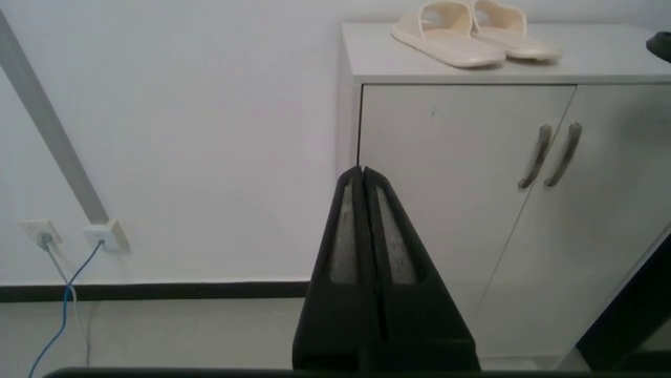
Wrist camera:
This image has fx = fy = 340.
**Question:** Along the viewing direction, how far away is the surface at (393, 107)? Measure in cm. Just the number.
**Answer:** 32.8

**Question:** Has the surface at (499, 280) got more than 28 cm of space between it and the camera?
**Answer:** Yes

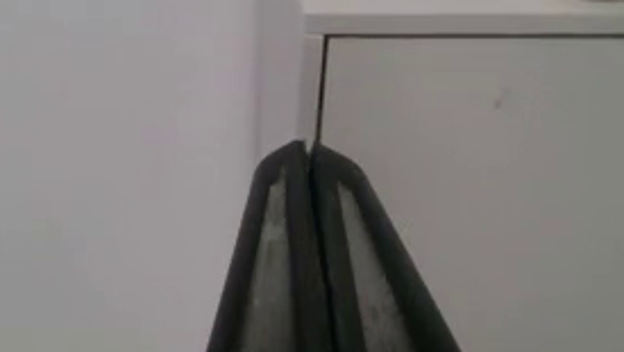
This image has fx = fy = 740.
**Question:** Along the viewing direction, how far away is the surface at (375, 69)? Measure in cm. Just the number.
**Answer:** 28.4

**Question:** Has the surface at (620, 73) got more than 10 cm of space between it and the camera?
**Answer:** Yes

